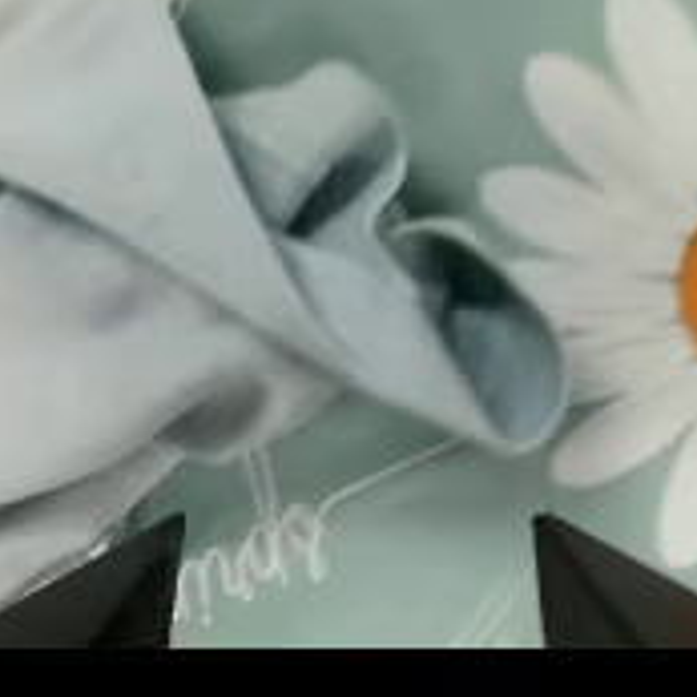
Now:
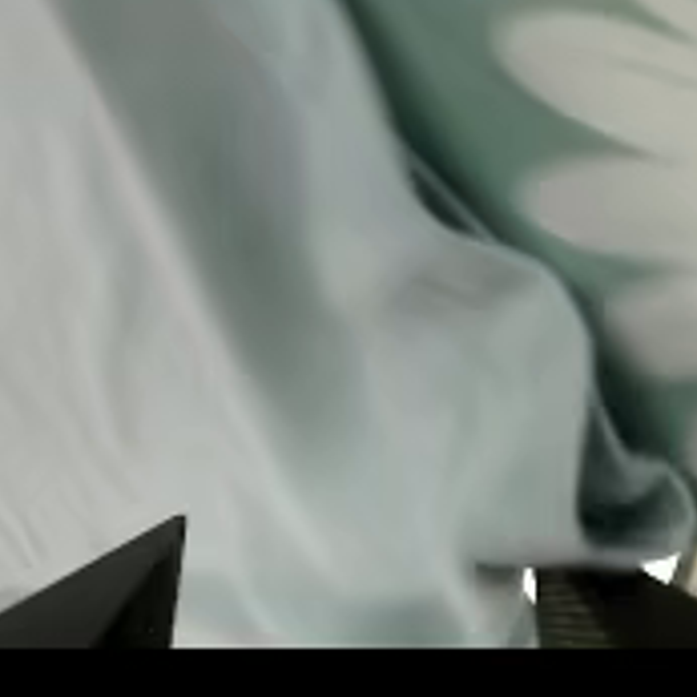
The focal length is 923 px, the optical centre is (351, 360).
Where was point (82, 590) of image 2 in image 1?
on the gripper
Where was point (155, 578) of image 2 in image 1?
on the gripper
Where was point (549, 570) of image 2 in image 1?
moved
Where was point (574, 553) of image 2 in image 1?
moved
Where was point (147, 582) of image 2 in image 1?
on the gripper
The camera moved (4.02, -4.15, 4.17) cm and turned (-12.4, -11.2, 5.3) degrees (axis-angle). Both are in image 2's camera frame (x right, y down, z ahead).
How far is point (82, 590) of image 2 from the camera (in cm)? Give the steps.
Same point in image 1: it moves with the camera, so can't triangulate
Depth by eye ≈ 15.2 cm
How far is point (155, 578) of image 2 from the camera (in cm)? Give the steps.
Same point in image 1: it moves with the camera, so can't triangulate
Depth by eye ≈ 17.0 cm
